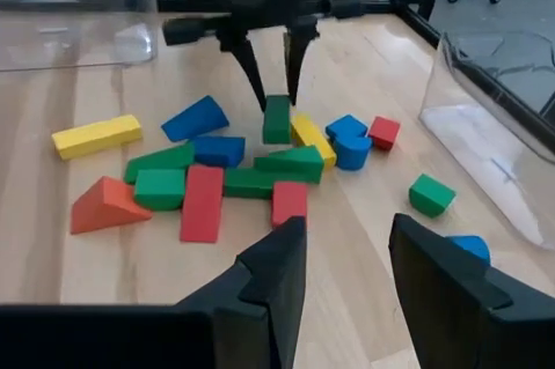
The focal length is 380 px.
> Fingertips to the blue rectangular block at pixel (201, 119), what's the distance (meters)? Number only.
0.320
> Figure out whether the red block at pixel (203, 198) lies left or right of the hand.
left
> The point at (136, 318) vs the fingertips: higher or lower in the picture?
lower
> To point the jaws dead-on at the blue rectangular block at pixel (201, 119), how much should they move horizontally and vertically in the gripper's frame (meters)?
left by 0.134, down by 0.039
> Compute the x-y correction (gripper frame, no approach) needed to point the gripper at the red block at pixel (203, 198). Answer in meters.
left by 0.107, down by 0.082
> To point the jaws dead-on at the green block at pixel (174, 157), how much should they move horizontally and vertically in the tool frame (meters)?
left by 0.141, down by 0.058
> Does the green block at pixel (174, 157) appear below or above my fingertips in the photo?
above
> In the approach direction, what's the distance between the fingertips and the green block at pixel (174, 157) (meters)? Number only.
0.222
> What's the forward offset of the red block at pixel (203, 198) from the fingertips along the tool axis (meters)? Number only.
0.188
